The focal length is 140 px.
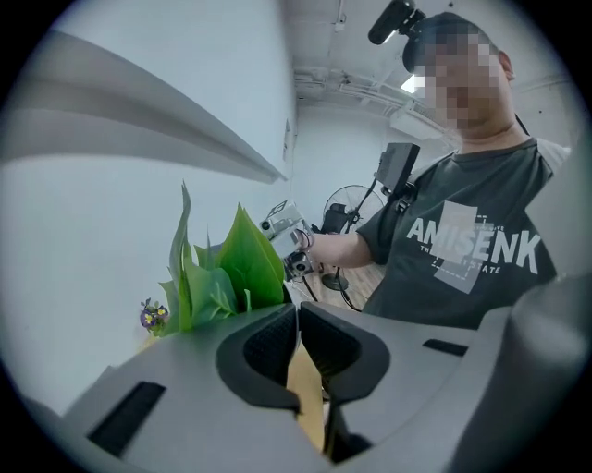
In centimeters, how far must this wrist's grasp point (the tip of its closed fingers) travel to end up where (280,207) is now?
20.6

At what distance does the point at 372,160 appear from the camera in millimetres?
2226

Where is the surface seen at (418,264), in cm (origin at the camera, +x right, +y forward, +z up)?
(18.4, 16.7, -4.3)

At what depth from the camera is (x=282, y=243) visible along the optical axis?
0.20 meters

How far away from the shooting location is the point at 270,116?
89.3cm

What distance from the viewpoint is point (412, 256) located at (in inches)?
7.16

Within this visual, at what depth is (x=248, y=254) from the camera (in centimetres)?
10.4

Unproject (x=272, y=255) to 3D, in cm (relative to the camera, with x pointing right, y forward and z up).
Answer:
(-1.8, 10.6, -1.5)

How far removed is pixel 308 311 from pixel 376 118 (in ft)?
11.32

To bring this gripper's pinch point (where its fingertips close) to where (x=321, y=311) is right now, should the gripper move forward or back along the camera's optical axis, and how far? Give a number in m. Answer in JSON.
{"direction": "back", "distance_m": 0.025}

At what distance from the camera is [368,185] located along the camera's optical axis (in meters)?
2.33

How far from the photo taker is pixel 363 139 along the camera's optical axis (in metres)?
2.17

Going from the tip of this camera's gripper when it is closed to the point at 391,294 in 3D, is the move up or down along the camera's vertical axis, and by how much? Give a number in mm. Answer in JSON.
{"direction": "down", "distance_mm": 45}

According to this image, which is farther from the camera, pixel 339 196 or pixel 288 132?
pixel 339 196

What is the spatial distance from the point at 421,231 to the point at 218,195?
891 millimetres

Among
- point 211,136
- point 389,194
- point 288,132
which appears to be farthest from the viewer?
point 288,132

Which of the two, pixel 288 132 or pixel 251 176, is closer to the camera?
pixel 251 176

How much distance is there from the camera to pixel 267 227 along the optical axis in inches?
10.33

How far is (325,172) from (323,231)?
108.6 centimetres

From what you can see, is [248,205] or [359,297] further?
[359,297]

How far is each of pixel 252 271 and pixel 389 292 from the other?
231 mm

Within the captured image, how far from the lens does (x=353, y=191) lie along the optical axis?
2.17 meters

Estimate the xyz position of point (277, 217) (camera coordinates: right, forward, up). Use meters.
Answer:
(-0.035, 0.266, 0.037)

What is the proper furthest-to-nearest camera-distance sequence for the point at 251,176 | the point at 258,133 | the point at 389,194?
the point at 251,176 → the point at 258,133 → the point at 389,194

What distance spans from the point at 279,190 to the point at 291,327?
2.31 m

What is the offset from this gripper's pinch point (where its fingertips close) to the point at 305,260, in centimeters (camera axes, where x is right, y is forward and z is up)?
(1.1, 15.2, 0.8)

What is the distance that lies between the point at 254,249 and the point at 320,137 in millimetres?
2878
